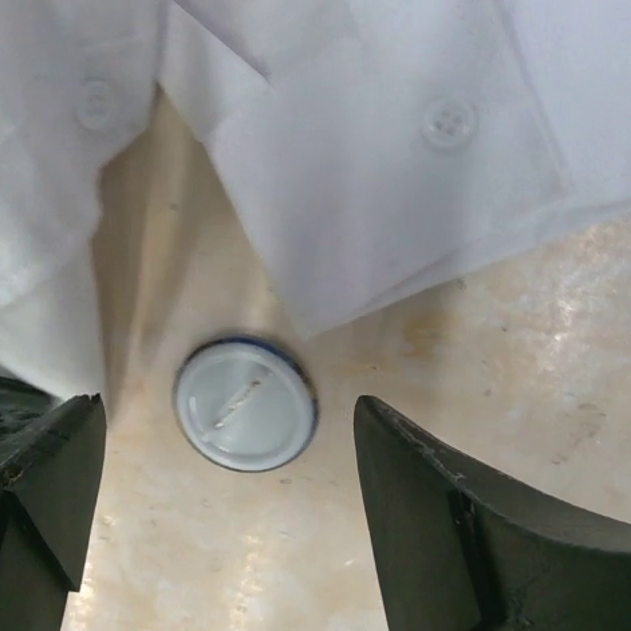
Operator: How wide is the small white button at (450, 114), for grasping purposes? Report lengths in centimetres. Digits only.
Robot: 1.1
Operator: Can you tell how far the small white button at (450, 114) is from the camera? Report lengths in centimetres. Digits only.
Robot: 12.8
